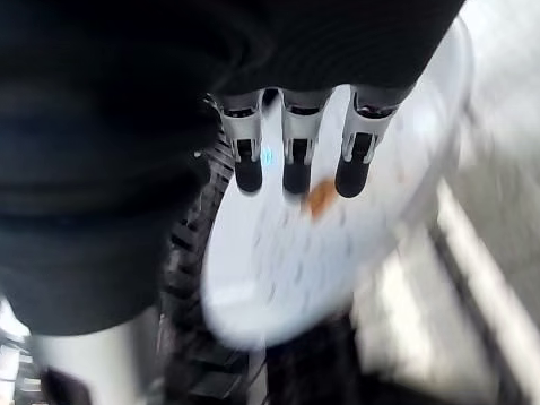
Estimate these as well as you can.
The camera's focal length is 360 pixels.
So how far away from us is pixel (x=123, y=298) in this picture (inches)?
3.7 in
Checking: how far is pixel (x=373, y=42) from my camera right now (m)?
0.080 m
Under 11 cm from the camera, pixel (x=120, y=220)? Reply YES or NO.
YES
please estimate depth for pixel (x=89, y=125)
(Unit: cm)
6.1 cm
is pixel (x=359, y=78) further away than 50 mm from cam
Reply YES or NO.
YES
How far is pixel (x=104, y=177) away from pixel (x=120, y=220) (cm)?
1.3 cm
